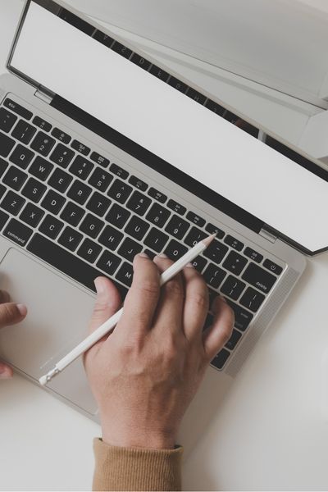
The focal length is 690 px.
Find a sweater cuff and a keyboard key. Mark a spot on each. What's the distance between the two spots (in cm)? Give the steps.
Sweater cuff: pixel (136, 468), depth ≈ 55.0 cm
Keyboard key: pixel (67, 262), depth ≈ 58.0 cm
Difference across the image ≈ 17.4 cm
Depth difference = 58.0 − 55.0 = 3.0 cm
Total distance = √(difference across the image² + depth difference²) = √(17.4² + 3.0²) = 17.7 cm
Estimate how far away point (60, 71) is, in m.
0.56
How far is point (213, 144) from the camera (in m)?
0.56
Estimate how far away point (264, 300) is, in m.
0.60
